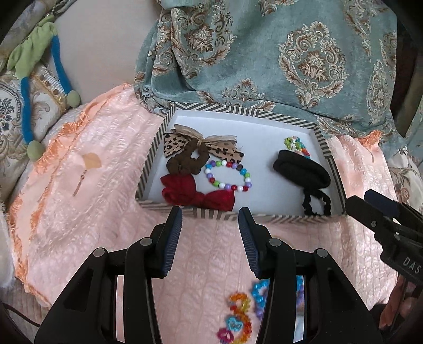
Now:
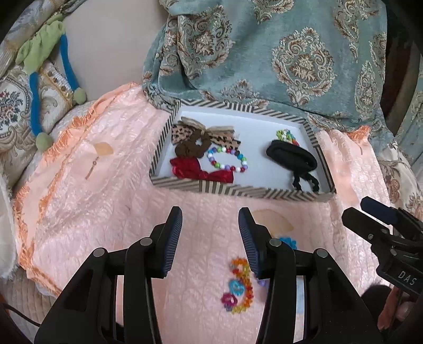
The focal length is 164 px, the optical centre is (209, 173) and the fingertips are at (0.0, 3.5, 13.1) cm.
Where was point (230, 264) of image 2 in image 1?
[228, 300]
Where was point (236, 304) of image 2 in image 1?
[232, 339]
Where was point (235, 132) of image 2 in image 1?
[237, 143]
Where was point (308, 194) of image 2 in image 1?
[319, 218]
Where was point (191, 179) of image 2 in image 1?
[184, 206]
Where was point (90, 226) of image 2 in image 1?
[77, 253]
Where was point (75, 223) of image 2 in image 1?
[62, 248]
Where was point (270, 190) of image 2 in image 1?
[278, 217]
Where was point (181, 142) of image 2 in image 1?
[174, 155]
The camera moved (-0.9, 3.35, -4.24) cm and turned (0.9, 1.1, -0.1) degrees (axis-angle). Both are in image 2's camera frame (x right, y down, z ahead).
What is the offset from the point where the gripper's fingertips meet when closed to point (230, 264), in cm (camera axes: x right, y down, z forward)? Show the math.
In image 1: (228, 300)
Lens distortion: too large to triangulate
Depth by eye: about 19.5 cm
Right of the camera: about 2.8 cm
Down from the camera: about 12.3 cm
From the fingertips = (right, down, depth) - fingertips = (2.8, 12.3, 19.5) - (0.0, 3.5, 13.1) = (2.8, 8.8, 6.4) cm
Would closing now pinch that exact spot? no
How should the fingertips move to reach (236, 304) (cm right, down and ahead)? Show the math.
In image 1: (232, 339)
Lens distortion: too large to triangulate
Depth by eye: about 15.8 cm
Right of the camera: about 3.5 cm
Down from the camera: about 16.9 cm
From the fingertips = (right, down, depth) - fingertips = (3.5, 16.9, 15.8) - (0.0, 3.5, 13.1) = (3.5, 13.4, 2.7) cm
Would closing now pinch that exact spot? no
